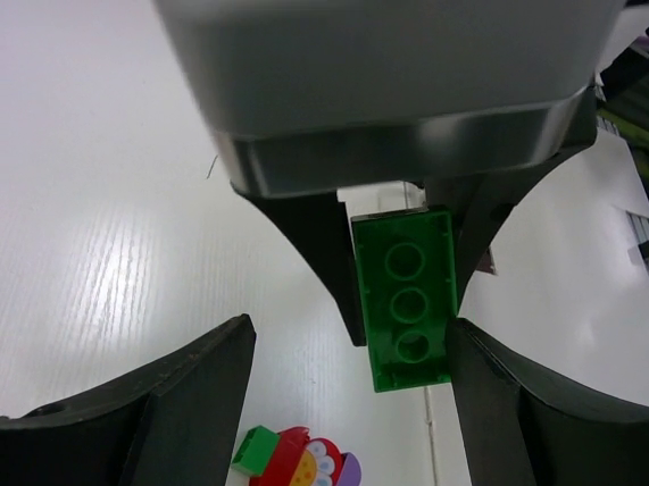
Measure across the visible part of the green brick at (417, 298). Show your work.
True size ≈ 3.3 cm
Endpoints: (361, 304), (457, 295)
Size in pixels = √((457 − 361)² + (304 − 295)²) = 96 px
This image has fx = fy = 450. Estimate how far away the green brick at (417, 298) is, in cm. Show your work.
Distance from the camera = focal length × true size ÷ size in pixels = 450 × 3.3 ÷ 96 = 15.5 cm
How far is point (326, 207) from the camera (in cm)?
12.0
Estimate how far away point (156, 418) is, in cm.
8.3
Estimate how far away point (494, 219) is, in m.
0.14
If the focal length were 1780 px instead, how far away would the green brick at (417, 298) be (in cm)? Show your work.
Distance from the camera = focal length × true size ÷ size in pixels = 1780 × 3.3 ÷ 96 = 61.2 cm
